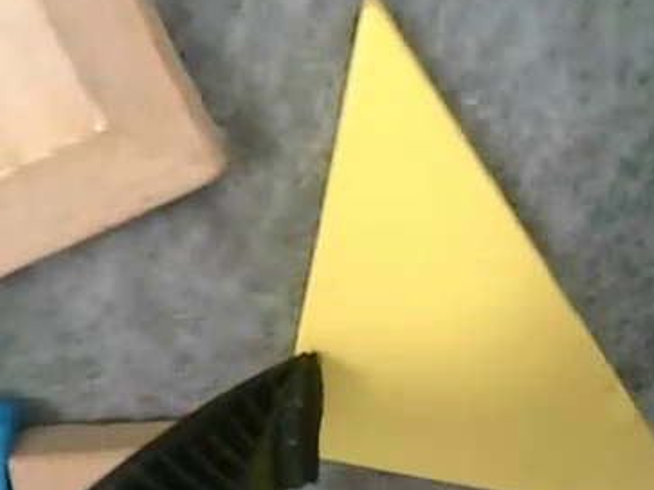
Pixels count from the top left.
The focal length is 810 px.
Could you estimate how far the surface at [350, 323] is from the camera? No need to be exact. Spell it out. Answer: twelve centimetres
How far away does the surface at [280, 305] sit from the point where this was shot? No need to be exact. Spell it out. Answer: eleven centimetres
Report the point-to-point distance between the surface at [611, 195] and the surface at [186, 271]. No need to be exact. Spell it out. Answer: six centimetres
